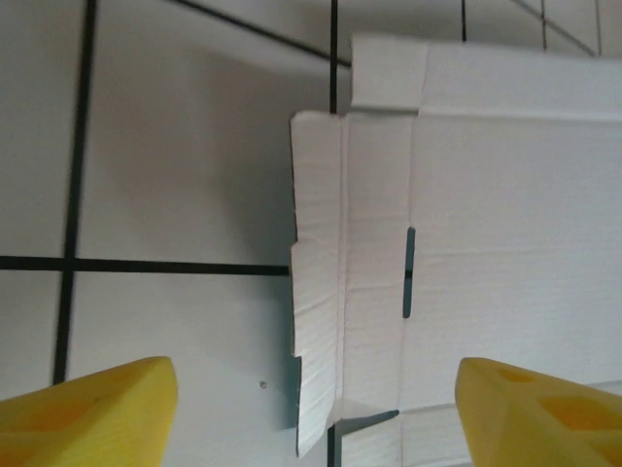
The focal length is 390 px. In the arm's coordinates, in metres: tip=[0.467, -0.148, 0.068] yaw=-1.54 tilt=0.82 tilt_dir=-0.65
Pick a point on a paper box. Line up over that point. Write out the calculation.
Paper box: at (484, 150)
Where the gripper would land: (225, 346)
Error right in the image ≈ 0.100 m
Error up in the image ≈ 0.082 m
Image right, in the arm's axes = (cos(yaw), sin(yaw)) = (cos(-1.54), sin(-1.54)) = (0.031, -1.000)
Image up, in the arm's axes = (-sin(yaw), cos(yaw)) = (1.000, 0.031)
Move = error right × image right + error up × image up = 0.100 × (0.031, -1.000) + 0.082 × (1.000, 0.031) = (0.085, -0.097) m
Target = tip + move = (0.467, -0.148) + (0.085, -0.097) = (0.552, -0.245) m
Length of the move = √(0.085² + (-0.097)²) = 0.129 m
Lined up before the move (within 0.02 m)? 0.129 ≥ 0.02, so no
